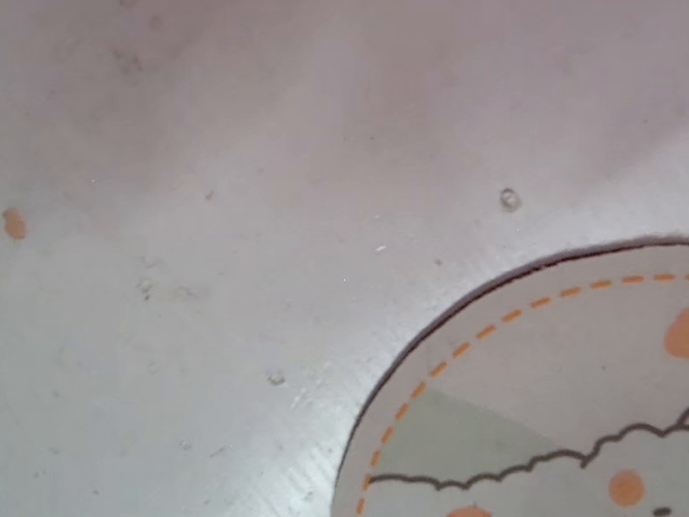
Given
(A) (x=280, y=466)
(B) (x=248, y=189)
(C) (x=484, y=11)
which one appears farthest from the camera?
(A) (x=280, y=466)

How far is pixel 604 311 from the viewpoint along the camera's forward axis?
5.79 inches

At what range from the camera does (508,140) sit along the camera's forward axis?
13.8 centimetres

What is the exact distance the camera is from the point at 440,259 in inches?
5.92

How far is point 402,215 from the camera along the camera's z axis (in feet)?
0.484

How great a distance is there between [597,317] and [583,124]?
0.155 feet

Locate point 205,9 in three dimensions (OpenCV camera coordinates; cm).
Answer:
(-3.2, -5.4, 13.8)

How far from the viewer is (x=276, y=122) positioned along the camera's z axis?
5.69 inches

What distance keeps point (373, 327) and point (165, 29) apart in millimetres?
86

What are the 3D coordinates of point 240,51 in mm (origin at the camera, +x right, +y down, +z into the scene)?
(-24, -46, 140)

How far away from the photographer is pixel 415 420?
0.538 ft

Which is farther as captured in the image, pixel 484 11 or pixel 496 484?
pixel 496 484

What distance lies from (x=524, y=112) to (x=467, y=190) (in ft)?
0.074

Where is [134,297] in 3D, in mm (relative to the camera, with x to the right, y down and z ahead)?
(-55, 9, 165)

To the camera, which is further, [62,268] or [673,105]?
[62,268]

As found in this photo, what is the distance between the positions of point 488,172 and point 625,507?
0.101 meters

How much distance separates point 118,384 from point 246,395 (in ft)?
0.119

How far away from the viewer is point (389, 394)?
0.163 metres

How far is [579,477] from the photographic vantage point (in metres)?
0.163

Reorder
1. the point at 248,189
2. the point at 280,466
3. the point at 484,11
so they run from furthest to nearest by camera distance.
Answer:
the point at 280,466
the point at 248,189
the point at 484,11

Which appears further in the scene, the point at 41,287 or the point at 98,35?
the point at 41,287

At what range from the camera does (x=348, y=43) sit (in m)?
0.136

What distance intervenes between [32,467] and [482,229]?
0.147 meters
